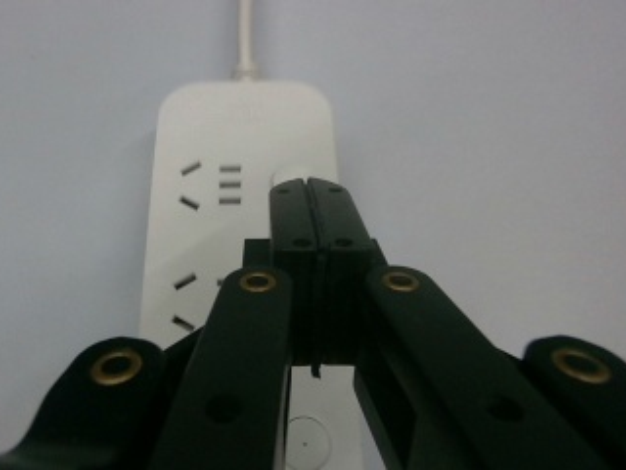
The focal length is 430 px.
[request] Compute the depth difference, the point at 392,173 minus the point at 343,388.
A: 3.2 cm
B: 12.7 cm
C: 6.4 cm
D: 25.4 cm
[reply] C: 6.4 cm
[request] Are the camera and the point at 44,255 separated by more than 10 cm?
A: No
B: Yes
[reply] B: Yes
[request] Is the camera closer to the point at 126,40 than to the point at 347,232?
A: Yes
B: No
[reply] B: No
[request] What's the spatial distance between the point at 247,292 and the point at 392,173?
A: 6.7 cm
B: 13.6 cm
[reply] B: 13.6 cm
[request] What's the as-the-crow-flies distance from the point at 126,40 to the point at 44,255?
A: 11.8 cm
B: 22.3 cm
[reply] A: 11.8 cm
